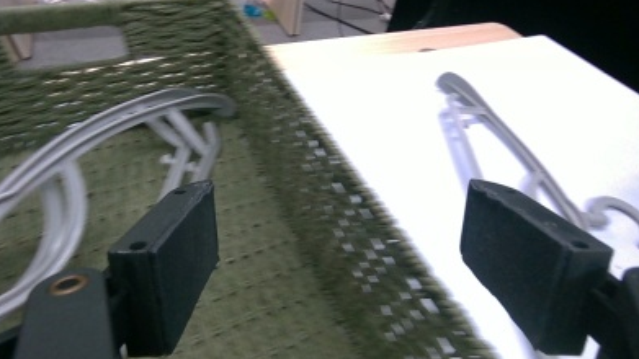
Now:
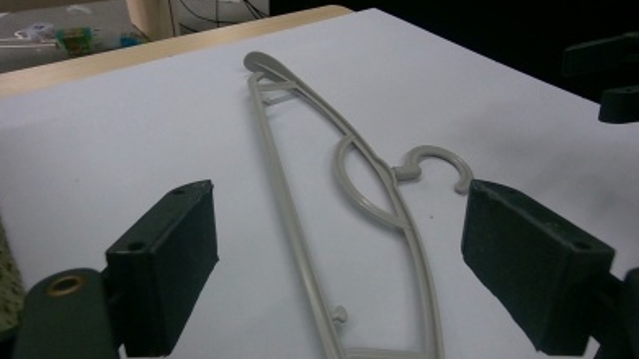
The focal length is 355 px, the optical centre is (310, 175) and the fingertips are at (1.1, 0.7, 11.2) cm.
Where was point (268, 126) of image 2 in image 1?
[472, 151]
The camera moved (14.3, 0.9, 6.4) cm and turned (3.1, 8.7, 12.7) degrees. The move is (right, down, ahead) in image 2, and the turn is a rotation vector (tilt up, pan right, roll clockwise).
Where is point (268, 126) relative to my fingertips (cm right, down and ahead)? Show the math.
In image 1: (472, 151)
Lens distortion: small
With the camera's turn undone = (472, 151) rotated by (-3.1, -8.7, -12.7) degrees = (404, 144)
Disparity in x = 404 - 268 = 136 px
Pixels from centre = 404 - 310 = 94 px
Depth = (focal length × move right - pixels from centre × move ahead) / disparity = (355 × 14.3 - 94 × 6.4) / 136 = (5076.5 - 601.6) / 136 = 4474.9 / 136 = 32.9 cm
Right of the camera = (x - centre x) × depth / focal length = (268 - 310) × 32.9 / 355 = -3.9 cm
Down from the camera = (y - centre y) × depth / focal length = (126 - 175) × 32.9 / 355 = -4.5 cm
Offset = (right, down, depth) - fingertips = (-3.9, -4.5, 32.9) - (1.1, 0.7, 11.2) = (-5.0, -5.2, 21.7) cm
Between the fingers? no
